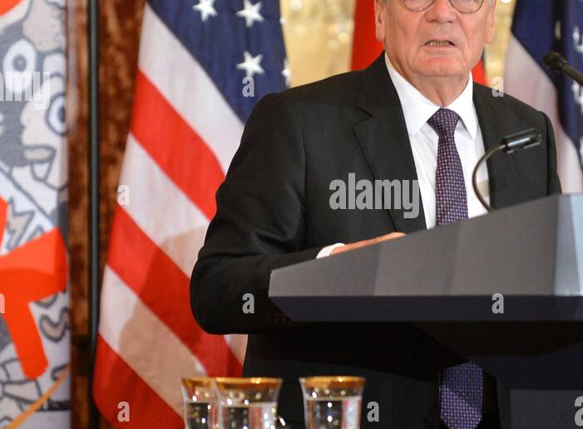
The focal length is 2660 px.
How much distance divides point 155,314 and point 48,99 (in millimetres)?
729

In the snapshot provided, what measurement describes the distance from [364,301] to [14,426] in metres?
4.73

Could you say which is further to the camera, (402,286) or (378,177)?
(378,177)

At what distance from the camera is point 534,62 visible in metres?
8.10

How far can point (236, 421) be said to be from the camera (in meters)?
3.46

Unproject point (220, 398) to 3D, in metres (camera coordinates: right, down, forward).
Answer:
(-0.09, 0.24, 3.46)

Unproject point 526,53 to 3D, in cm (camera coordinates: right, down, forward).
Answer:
(72, -49, 811)

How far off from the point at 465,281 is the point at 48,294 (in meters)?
5.05

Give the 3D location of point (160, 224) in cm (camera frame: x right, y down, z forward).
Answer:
(-36, 3, 735)

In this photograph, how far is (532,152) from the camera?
4837 mm

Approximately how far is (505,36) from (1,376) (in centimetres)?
241

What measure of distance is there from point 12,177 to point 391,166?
3216mm

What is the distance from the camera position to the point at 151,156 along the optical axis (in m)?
7.35

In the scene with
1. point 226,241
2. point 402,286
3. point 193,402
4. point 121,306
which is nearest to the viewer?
point 402,286

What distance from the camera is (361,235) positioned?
4.35 metres

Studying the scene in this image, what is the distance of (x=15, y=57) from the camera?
753 cm

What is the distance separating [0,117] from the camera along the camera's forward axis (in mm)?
7536

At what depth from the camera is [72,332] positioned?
298 inches

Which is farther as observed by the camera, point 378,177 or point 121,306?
point 121,306

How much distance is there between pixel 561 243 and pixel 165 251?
501 centimetres

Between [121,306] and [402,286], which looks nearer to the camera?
[402,286]

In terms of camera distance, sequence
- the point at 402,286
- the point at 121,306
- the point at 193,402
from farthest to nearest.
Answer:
the point at 121,306, the point at 193,402, the point at 402,286

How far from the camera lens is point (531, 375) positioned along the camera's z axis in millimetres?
2807
